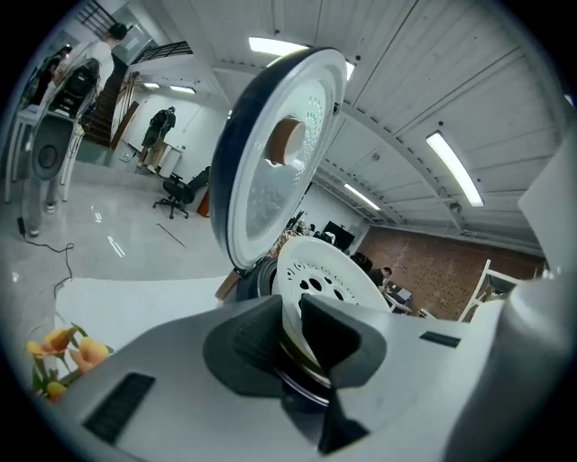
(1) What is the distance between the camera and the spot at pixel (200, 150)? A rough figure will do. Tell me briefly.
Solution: Somewhere near 9 feet.
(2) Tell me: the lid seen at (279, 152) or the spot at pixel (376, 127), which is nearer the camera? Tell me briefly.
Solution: The lid seen at (279, 152) sits closer.
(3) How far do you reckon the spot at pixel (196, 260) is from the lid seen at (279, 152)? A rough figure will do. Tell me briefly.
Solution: I get 6 feet.
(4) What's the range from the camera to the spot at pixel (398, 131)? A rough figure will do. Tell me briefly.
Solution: The depth is 4 feet.
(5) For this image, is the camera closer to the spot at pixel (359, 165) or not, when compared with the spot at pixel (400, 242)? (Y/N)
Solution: Y
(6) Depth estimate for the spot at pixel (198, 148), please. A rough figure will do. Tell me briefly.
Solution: It's roughly 9 feet from the lens.
